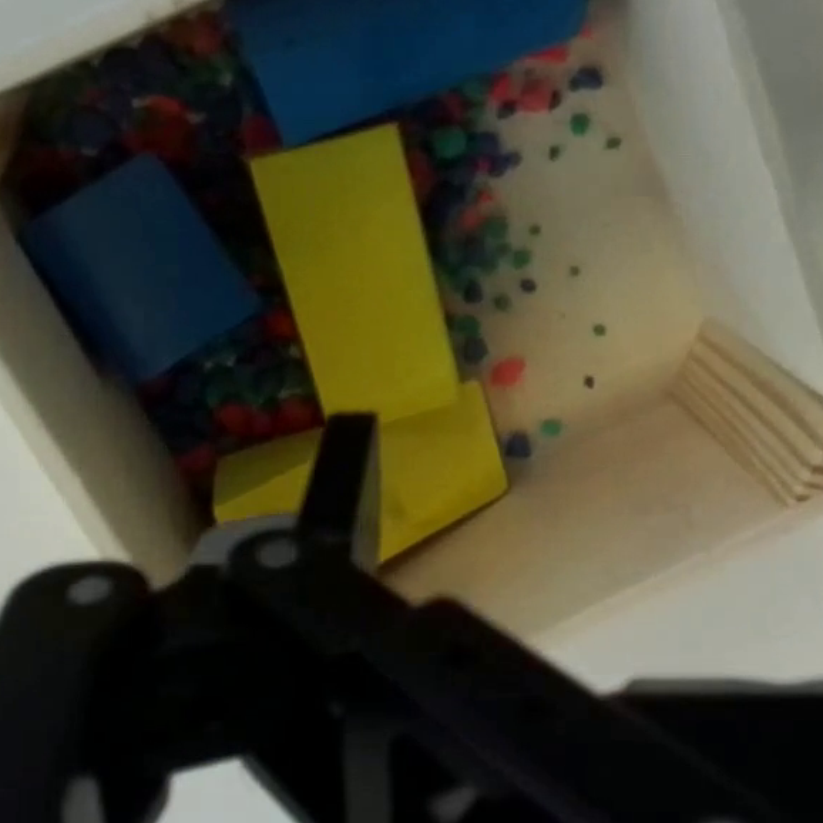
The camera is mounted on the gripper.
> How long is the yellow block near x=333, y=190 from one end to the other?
around 6 centimetres
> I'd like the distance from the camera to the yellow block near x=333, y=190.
20 centimetres.
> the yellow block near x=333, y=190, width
Best guess: 3 centimetres.
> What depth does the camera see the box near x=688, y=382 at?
I'd say 24 centimetres.
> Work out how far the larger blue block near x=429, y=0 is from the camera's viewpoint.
Maybe 18 centimetres.
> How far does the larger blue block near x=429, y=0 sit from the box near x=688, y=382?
approx 10 centimetres
